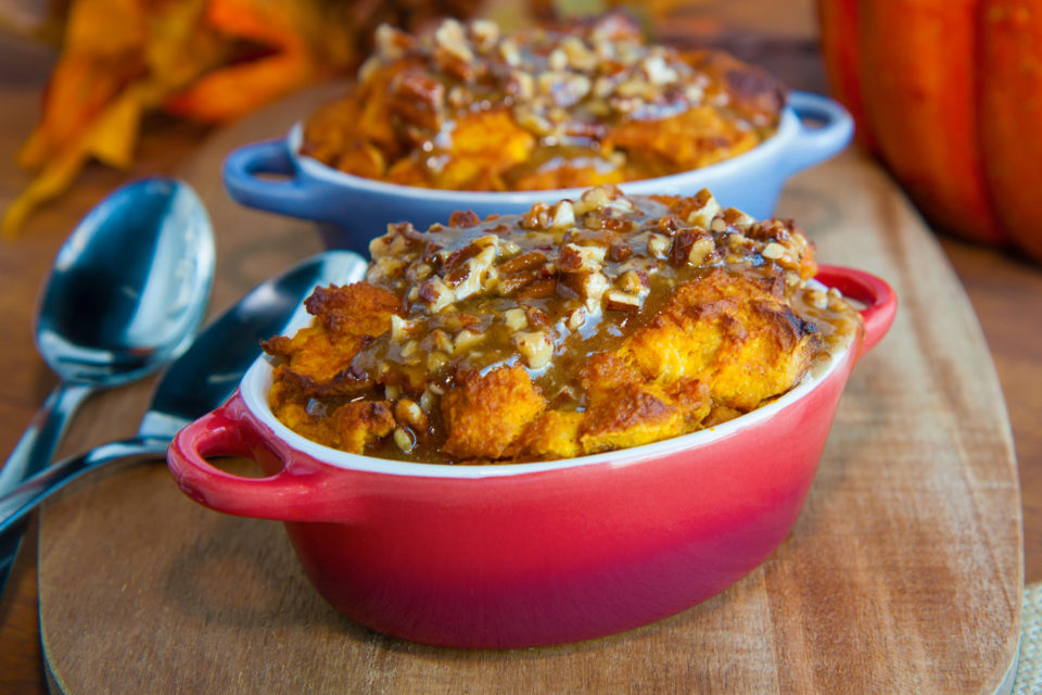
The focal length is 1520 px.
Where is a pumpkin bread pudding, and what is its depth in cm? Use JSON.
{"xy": [559, 333], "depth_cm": 28.5}
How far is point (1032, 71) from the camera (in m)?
0.428
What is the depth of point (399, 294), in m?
0.304
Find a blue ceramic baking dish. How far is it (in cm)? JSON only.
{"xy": [423, 209], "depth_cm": 39.3}
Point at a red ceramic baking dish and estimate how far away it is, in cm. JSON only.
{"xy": [532, 510], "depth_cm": 27.1}
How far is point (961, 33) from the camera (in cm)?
44.7
